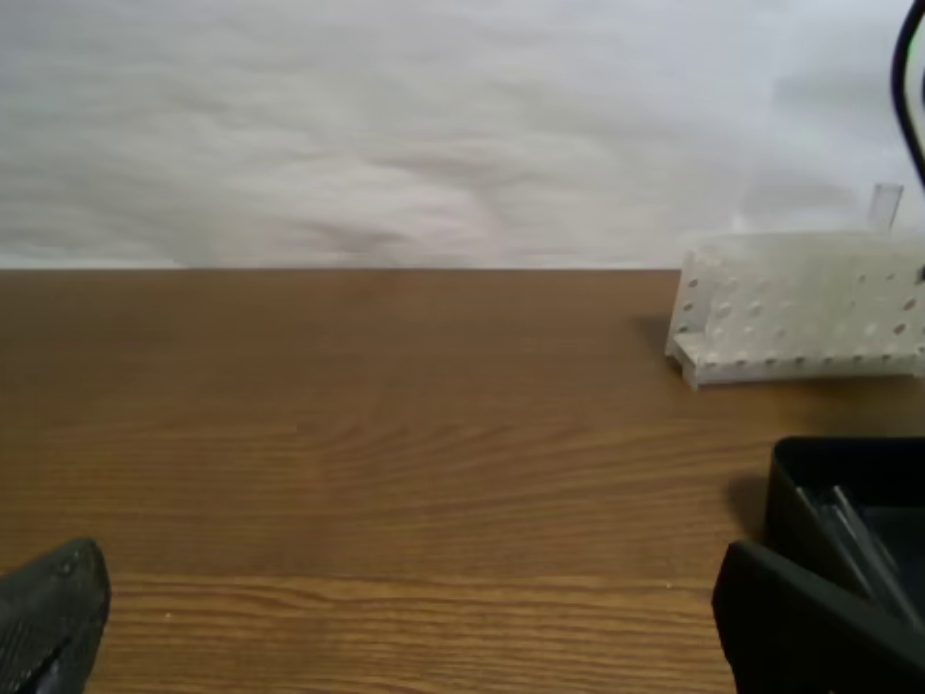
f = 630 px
side-to-side offset of the rack @ (806,307) from fingertips
Tell me briefly.
=> From here, 25.2 cm right.
How far is the rack @ (806,307) in front of your fingers, counting only the direction they point? Tell me briefly.
=> The rack @ (806,307): 33.8 cm.
